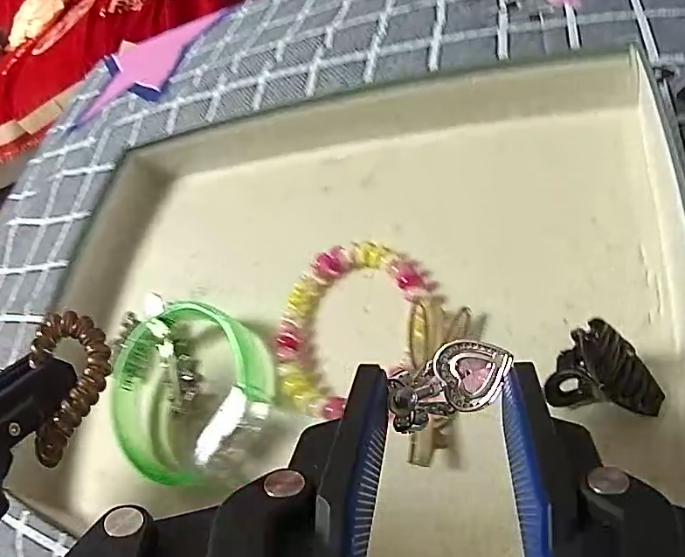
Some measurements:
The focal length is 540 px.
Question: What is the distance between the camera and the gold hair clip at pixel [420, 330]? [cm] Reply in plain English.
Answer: The distance between the lens and the gold hair clip at pixel [420, 330] is 18.3 centimetres.

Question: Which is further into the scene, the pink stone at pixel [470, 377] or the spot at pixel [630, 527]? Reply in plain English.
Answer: Between the spot at pixel [630, 527] and the pink stone at pixel [470, 377], the one that lies farther from the camera is the pink stone at pixel [470, 377].

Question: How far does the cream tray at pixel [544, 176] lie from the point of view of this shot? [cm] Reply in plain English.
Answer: The cream tray at pixel [544, 176] is at a depth of 20.4 centimetres.

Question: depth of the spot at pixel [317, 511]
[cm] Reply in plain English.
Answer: In camera coordinates, the spot at pixel [317, 511] has a depth of 7.5 centimetres.

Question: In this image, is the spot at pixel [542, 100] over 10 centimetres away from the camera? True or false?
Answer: True

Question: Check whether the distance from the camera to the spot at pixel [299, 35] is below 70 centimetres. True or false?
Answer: True

